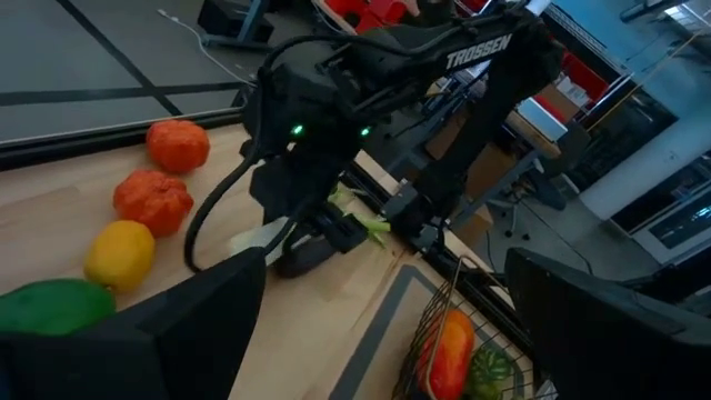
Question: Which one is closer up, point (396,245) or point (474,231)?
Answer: I'd say point (396,245).

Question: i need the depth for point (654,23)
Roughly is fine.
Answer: It's about 4351 mm away.

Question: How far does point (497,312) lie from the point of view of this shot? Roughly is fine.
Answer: 717 mm or so.

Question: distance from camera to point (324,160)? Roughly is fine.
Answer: It's roughly 364 mm from the lens.

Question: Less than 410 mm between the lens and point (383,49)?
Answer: Yes

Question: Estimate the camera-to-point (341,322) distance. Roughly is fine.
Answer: Roughly 491 mm.

